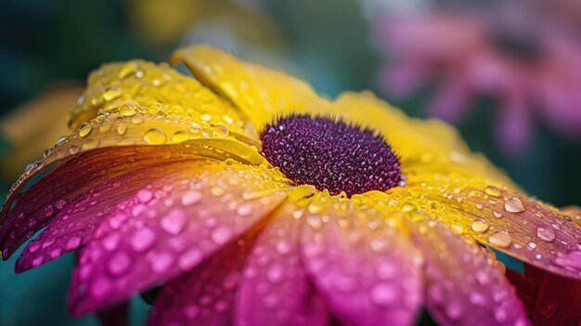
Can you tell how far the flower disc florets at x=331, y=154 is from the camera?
4.3 inches

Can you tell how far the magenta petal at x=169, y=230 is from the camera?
3.4 inches

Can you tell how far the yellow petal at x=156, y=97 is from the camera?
4.5 inches

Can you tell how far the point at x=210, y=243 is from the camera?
3.4 inches

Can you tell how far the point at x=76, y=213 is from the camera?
3.7 inches

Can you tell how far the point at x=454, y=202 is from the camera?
4.2 inches

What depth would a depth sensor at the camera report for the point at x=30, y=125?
6.3 inches

